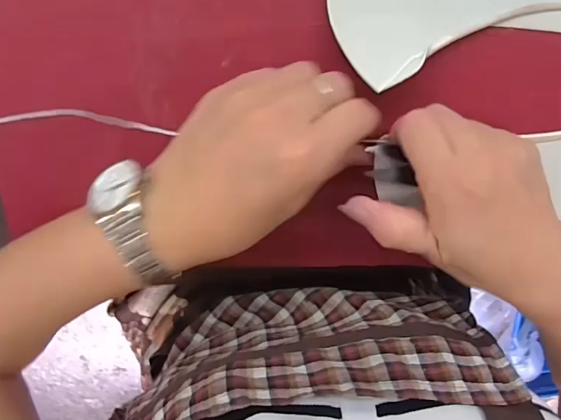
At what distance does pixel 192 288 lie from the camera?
1.343 feet

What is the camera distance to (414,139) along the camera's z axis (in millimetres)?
215

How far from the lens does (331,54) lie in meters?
0.23

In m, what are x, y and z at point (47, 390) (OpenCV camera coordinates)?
(-0.779, 0.565, 1.282)

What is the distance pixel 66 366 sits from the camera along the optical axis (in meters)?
1.23

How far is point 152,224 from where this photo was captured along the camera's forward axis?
20.8 cm

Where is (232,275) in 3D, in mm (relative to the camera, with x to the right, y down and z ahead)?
(-41, 56, 395)

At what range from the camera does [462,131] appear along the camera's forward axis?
0.22m

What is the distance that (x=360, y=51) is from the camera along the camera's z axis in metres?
0.23

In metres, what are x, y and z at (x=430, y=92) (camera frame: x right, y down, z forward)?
(0.079, -0.065, 0.234)

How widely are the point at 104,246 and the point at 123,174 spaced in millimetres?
35

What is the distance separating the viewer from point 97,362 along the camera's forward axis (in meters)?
1.23

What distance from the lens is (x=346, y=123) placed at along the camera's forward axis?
20.8 centimetres
